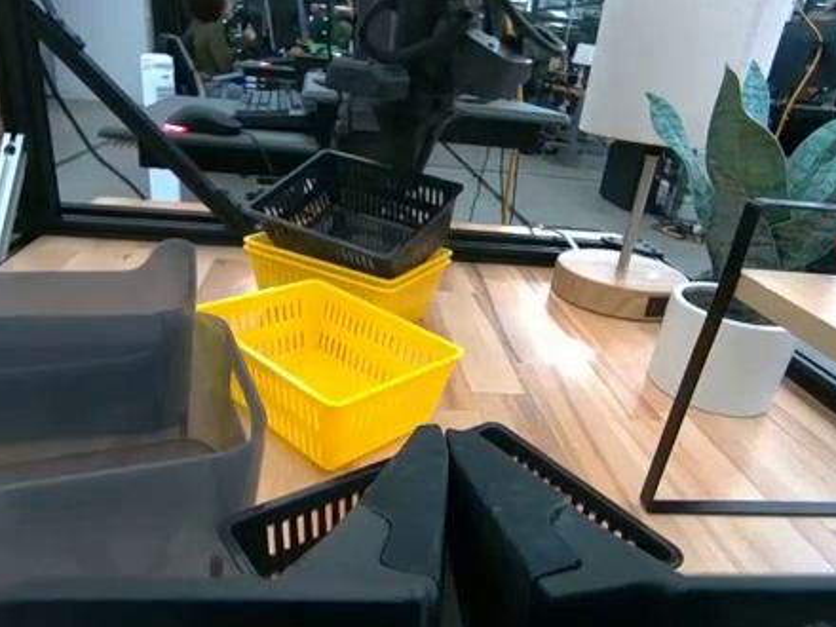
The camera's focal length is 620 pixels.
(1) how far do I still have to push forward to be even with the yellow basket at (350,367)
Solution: Around 0.341 metres
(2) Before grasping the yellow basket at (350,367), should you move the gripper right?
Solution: No
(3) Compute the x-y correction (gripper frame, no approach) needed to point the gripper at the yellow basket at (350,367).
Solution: Left 0.042 metres, down 0.130 metres
